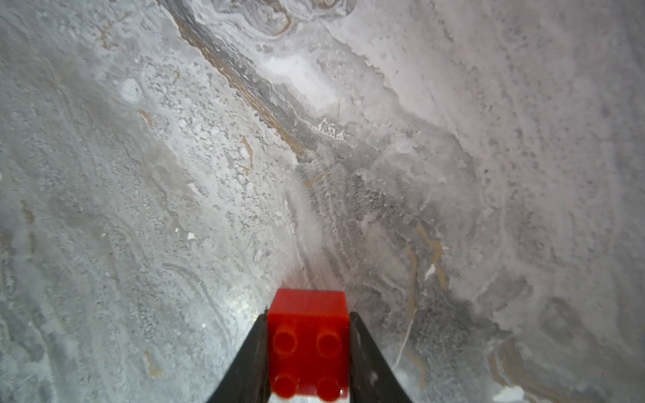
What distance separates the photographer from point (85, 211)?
11.2 centimetres

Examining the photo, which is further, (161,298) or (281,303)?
(161,298)

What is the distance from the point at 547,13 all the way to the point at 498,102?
35 millimetres

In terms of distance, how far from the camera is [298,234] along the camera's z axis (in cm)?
10.3

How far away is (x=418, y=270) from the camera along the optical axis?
0.326 feet

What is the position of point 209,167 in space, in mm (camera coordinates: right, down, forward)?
(-46, -14, 105)

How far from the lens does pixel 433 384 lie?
10.2 centimetres

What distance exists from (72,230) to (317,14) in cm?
15.2

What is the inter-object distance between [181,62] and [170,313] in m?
0.111

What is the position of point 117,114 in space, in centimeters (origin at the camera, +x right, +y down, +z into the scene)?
(-9.1, -3.7, 10.7)

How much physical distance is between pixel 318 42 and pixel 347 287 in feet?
0.333

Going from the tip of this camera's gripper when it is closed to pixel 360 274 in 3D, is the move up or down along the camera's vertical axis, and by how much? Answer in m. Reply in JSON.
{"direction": "up", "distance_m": 0.019}

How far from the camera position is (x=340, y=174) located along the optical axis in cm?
10.0

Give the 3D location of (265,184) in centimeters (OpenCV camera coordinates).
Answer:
(-2.0, -0.6, 10.3)

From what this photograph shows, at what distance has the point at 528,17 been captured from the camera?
0.294 feet

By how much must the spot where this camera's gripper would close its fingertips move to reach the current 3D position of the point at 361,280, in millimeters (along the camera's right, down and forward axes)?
(23, -16, 7)

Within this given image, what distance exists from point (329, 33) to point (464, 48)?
0.183ft

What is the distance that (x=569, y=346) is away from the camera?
0.096 m

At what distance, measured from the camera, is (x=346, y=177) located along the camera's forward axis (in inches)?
3.92

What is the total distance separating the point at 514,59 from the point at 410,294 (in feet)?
0.329

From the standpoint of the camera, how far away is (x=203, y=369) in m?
0.111

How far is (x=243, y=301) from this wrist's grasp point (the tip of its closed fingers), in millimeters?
35

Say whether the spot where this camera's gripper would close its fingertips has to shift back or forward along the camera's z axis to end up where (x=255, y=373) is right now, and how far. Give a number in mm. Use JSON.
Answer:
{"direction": "back", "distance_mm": 27}

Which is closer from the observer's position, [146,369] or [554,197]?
[554,197]
